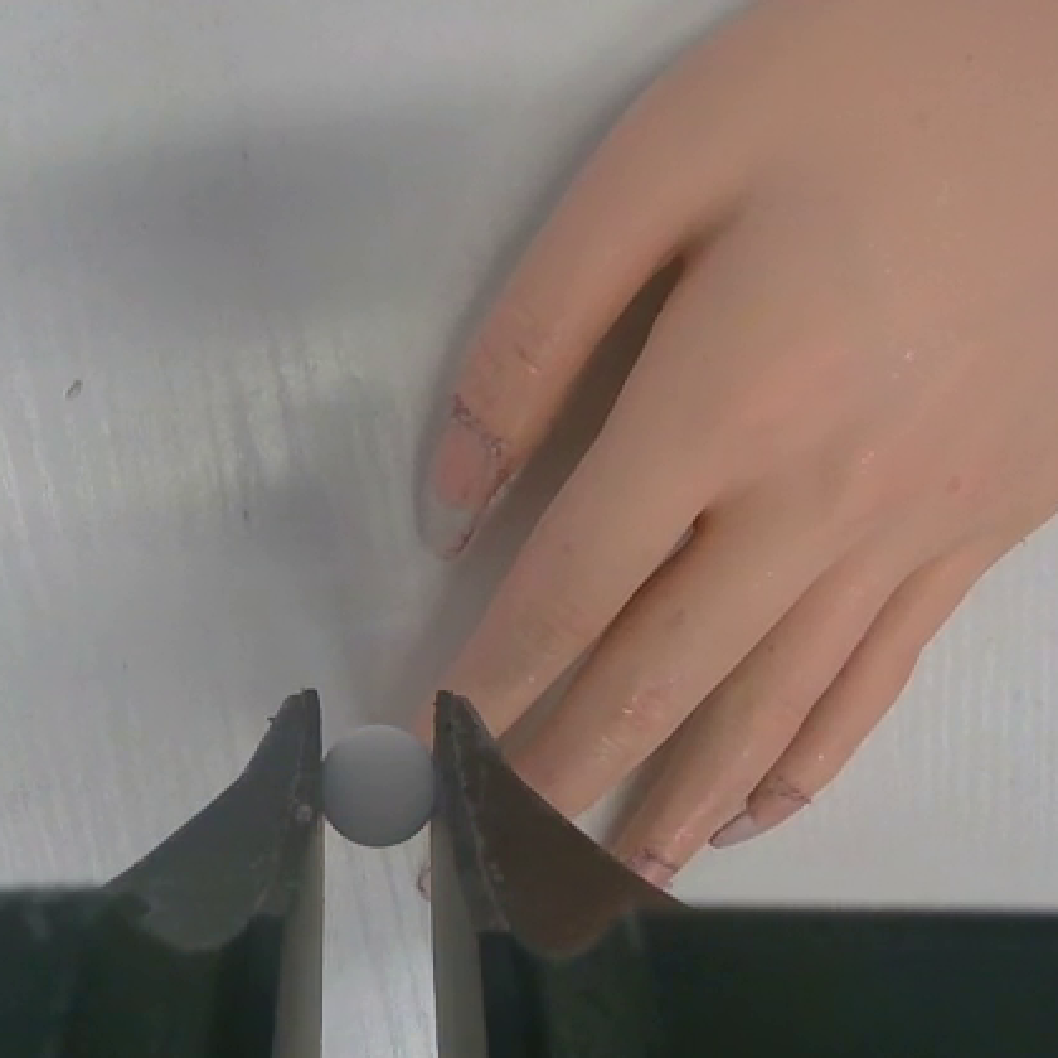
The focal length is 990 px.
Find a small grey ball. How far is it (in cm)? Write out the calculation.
Position in the image: (376, 767)
Opposite edges: (379, 726), (379, 847)
Size in pixels = 847 − 726 = 121 px
Real size ≈ 1.6 cm
Distance = focal length × real size / size in pixels = 990 × 1.6 / 121 = 13.1 cm
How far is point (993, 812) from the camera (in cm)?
18.2
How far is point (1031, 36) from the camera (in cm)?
12.1
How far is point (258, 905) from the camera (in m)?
0.074
